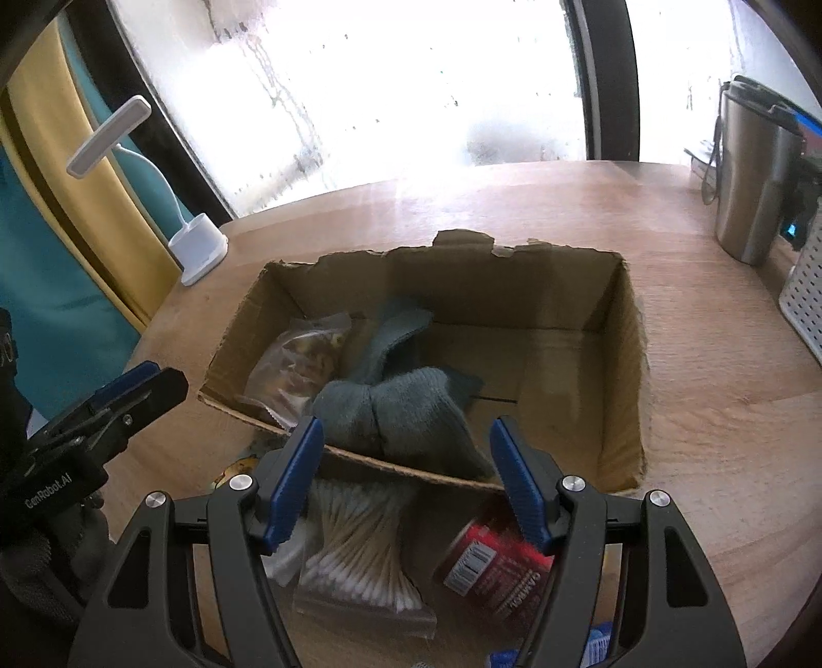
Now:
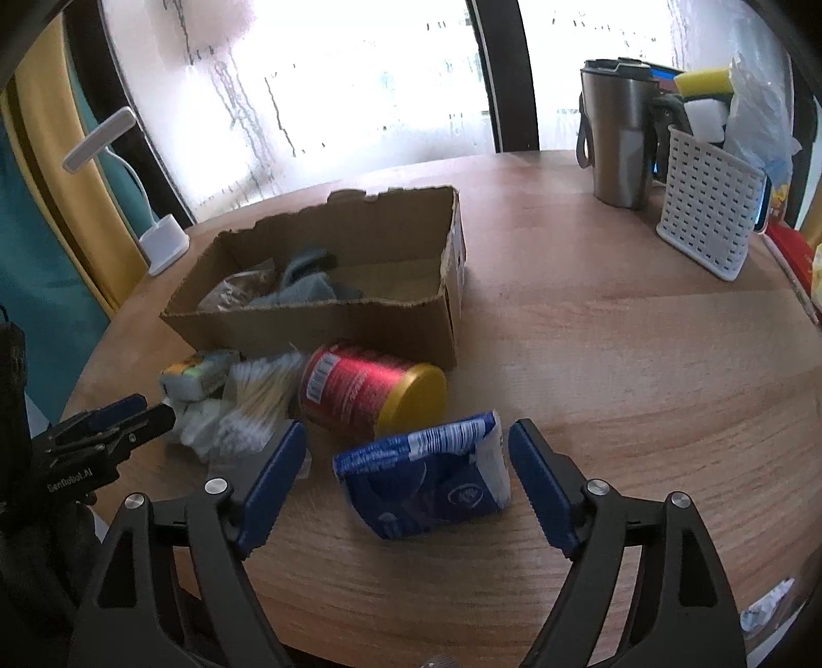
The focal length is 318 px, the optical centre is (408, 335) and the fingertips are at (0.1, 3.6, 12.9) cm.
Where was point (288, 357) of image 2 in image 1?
[395, 491]
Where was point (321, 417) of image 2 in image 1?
[460, 601]
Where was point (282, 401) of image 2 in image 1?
[391, 549]
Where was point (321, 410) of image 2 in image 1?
[464, 599]
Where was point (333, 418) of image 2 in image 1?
[479, 609]
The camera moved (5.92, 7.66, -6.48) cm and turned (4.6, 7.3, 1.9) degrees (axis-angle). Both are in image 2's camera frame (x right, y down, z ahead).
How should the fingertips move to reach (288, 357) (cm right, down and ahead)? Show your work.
Same point in image 1: (395, 491)
Lens distortion: small
Corrected for the turn = (395, 491) rotated by (-4.6, -7.3, -1.9) degrees = (358, 527)
Disparity in y = 527 − 357 = 170 px
Pixels from centre = 527 − 335 = 192 px
Depth = (focal length × move down − pixels from centre × move ahead) / disparity = (318 × 7.66 − 192 × (-6.48)) / 170 = (2435.88 − (-1244.16)) / 170 = 3680.04 / 170 = 21.6 cm
Right of the camera ≈ -8.6 cm
Down from the camera ≈ 1.5 cm
From the fingertips = (right, down, depth) − fingertips = (-8.6, 1.5, 21.6) − (0.1, 3.6, 12.9) = (-8.7, -2.1, 8.7) cm
If I closed now, would that point be between the fingertips? no
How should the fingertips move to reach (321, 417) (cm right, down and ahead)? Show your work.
Same point in image 1: (460, 601)
Lens distortion: too large to triangulate
Depth by eye ≈ 15.5 cm
Right of the camera ≈ -4.5 cm
Down from the camera ≈ 4.2 cm
From the fingertips = (right, down, depth) − fingertips = (-4.5, 4.2, 15.5) − (0.1, 3.6, 12.9) = (-4.6, 0.6, 2.6) cm
If I closed now, would that point be between the fingertips? no
